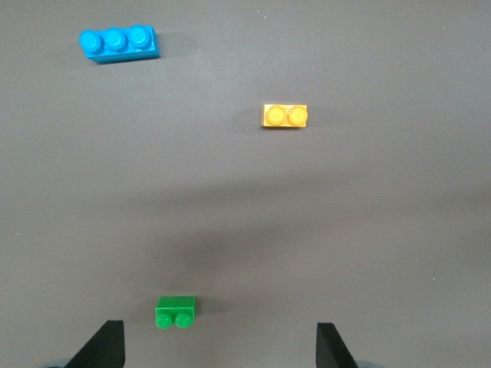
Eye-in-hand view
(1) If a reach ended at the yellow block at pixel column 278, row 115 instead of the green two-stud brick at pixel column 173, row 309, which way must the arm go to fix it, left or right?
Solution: left
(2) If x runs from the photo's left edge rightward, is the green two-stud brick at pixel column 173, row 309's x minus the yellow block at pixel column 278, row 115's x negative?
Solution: yes
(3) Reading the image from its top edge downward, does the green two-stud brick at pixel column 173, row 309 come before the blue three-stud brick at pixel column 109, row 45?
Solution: no
